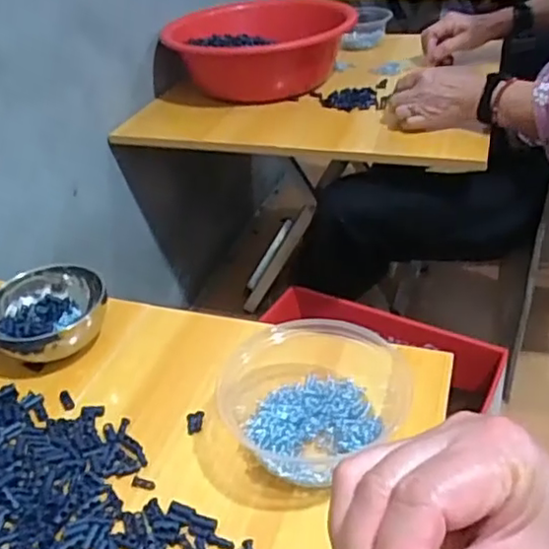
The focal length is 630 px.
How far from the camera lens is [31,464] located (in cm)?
48.5

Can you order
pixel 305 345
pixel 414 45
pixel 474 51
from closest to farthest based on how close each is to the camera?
pixel 305 345
pixel 474 51
pixel 414 45

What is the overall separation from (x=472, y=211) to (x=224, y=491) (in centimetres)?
57.8

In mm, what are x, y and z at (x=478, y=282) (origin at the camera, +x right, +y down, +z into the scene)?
(442, 14, 1379)

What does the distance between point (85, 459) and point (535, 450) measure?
0.344 metres

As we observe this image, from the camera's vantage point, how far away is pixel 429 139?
36.23 inches

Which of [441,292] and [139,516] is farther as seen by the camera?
[441,292]

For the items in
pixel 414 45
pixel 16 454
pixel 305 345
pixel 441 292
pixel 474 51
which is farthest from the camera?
pixel 441 292

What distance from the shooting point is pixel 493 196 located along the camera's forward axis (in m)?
0.883

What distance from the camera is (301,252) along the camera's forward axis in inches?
40.69

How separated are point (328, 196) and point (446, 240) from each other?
0.599ft

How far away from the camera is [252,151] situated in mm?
942

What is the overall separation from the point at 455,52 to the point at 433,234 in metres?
0.411

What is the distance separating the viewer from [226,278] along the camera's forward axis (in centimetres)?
151.1

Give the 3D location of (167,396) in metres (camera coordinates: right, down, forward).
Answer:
(-0.092, 0.103, 0.541)

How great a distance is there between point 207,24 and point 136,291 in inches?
20.66

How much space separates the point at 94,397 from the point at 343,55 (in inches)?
35.71

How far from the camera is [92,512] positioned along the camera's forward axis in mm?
450

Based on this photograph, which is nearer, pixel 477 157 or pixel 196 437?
pixel 196 437

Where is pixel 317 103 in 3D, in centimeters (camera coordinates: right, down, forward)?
(7.3, -28.8, 103.8)

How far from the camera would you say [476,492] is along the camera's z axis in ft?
0.780

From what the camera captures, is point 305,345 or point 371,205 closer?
point 305,345

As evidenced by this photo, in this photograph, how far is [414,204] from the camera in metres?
0.894
